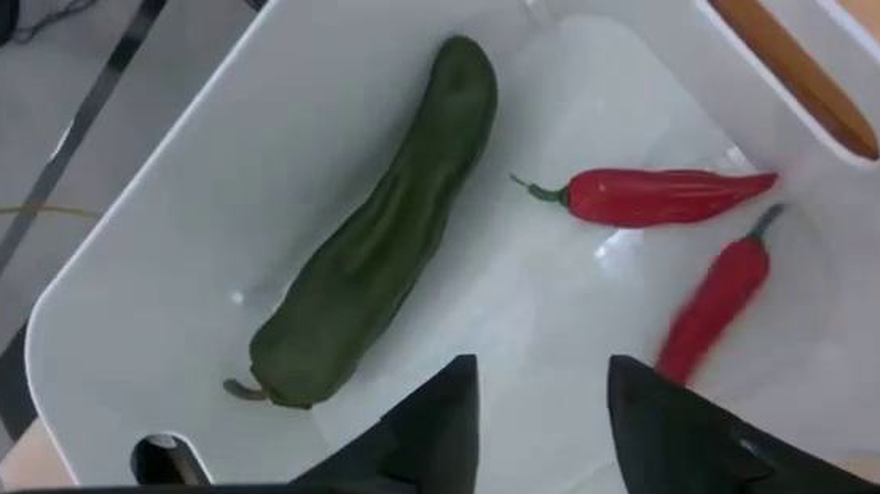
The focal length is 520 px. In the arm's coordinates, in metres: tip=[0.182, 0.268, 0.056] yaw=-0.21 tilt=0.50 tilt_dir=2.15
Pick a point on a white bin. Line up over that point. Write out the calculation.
White bin: pixel (853, 365)
Spot straight below the gripper: (596, 351)
Offset right in the picture ≈ 0.071 m
Offset up in the picture ≈ -0.002 m
Picture right, in the arm's axes = (cos(yaw), sin(yaw)) = (cos(-0.21), sin(-0.21)) = (0.978, -0.208)
Picture up, in the arm's axes = (-sin(yaw), cos(yaw)) = (0.208, 0.978)
Move = offset right × picture right + offset up × picture up = 0.071 × (0.978, -0.208) + (-0.002) × (0.208, 0.978) = (0.069, -0.017) m
Target = tip + move = (0.182, 0.268) + (0.069, -0.017) = (0.251, 0.251) m
Distance to move = √(0.069² + (-0.017)²) = 0.071 m
Lined up before moving (within 0.02 m)? 0.071 ≥ 0.02, so no
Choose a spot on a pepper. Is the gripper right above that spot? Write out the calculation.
Pepper: pixel (624, 198)
Spot straight below the gripper: (596, 351)
Offset right in the picture ≈ 0.010 m
Offset up in the picture ≈ 0.046 m
Picture right, in the arm's axes = (cos(yaw), sin(yaw)) = (cos(-0.21), sin(-0.21)) = (0.978, -0.208)
Picture up, in the arm's axes = (-sin(yaw), cos(yaw)) = (0.208, 0.978)
Move = offset right × picture right + offset up × picture up = 0.010 × (0.978, -0.208) + 0.046 × (0.208, 0.978) = (0.019, 0.043) m
Target = tip + move = (0.182, 0.268) + (0.019, 0.043) = (0.201, 0.311) m
Distance to move = √(0.019² + 0.043²) = 0.047 m
Lined up (within 0.02 m)? 0.047 ≥ 0.02, so no
